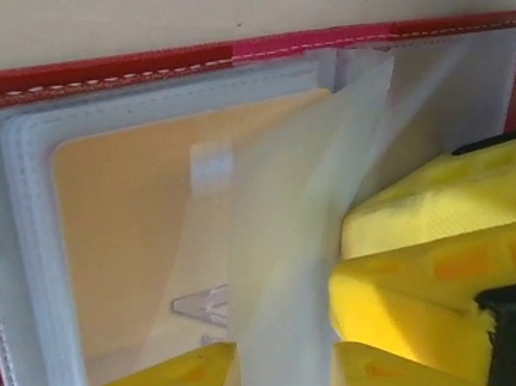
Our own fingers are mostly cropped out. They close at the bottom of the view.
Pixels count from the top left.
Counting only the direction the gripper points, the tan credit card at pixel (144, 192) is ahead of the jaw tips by 0.5 in.
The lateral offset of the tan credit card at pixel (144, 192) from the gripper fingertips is 0.9 in to the left.
